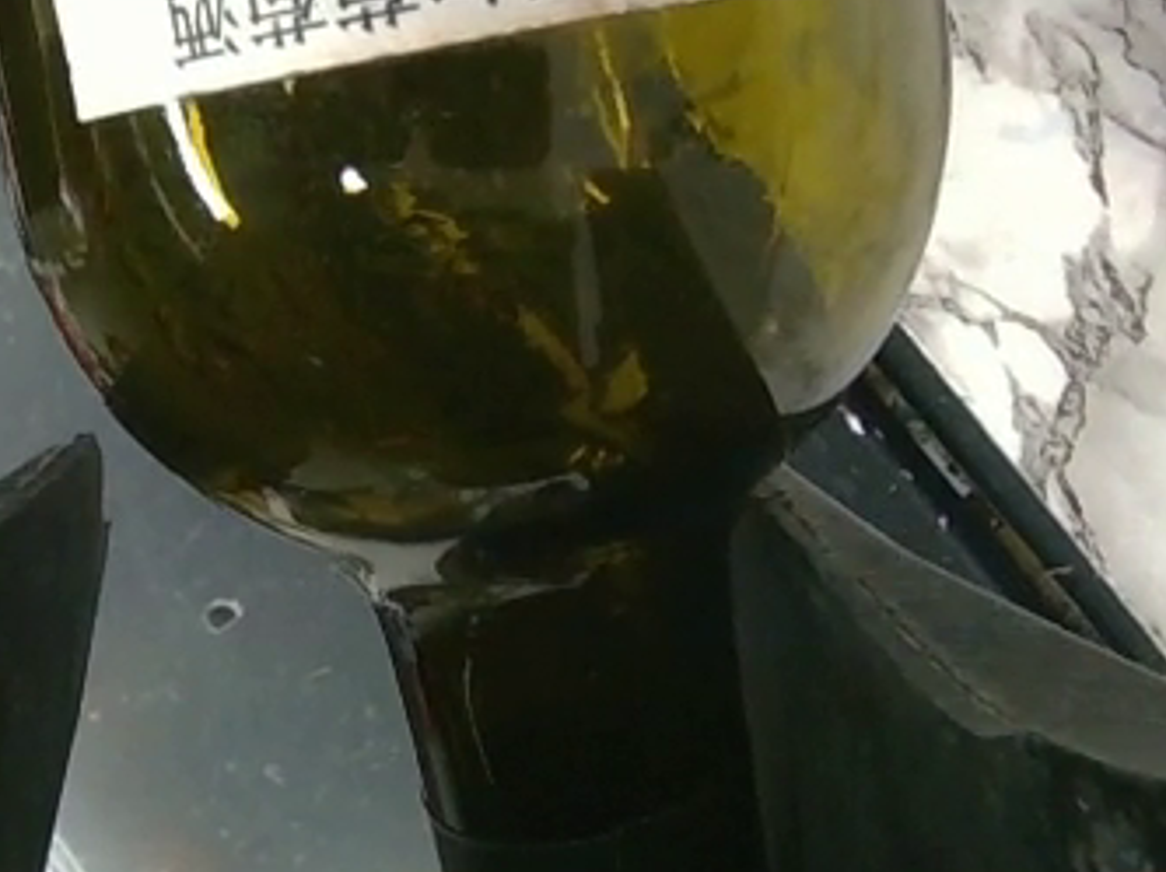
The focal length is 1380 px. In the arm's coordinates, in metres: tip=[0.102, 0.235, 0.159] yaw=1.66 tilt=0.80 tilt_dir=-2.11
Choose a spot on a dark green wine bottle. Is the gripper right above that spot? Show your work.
Dark green wine bottle: at (481, 313)
Where the gripper would land: (939, 129)
Gap right in the image ≈ 0.031 m (measured parallel to the ground, though from here the point appears left of the landing spot)
Gap up in the image ≈ 0.036 m (measured parallel to the ground, though from here the point appears below the landing spot)
Image right, in the arm's axes = (cos(yaw), sin(yaw)) = (cos(1.66), sin(1.66)) = (-0.089, 0.996)
Image up, in the arm's axes = (-sin(yaw), cos(yaw)) = (-0.996, -0.089)
Move = gap right × image right + gap up × image up = 0.031 × (-0.089, 0.996) + 0.036 × (-0.996, -0.089) = (-0.039, 0.028) m
New position = tip + move = (0.102, 0.235) + (-0.039, 0.028) = (0.063, 0.263) m
Length of the move = √((-0.039)² + 0.028²) = 0.048 m
Lined up (within 0.02 m)? 0.048 ≥ 0.02, so no
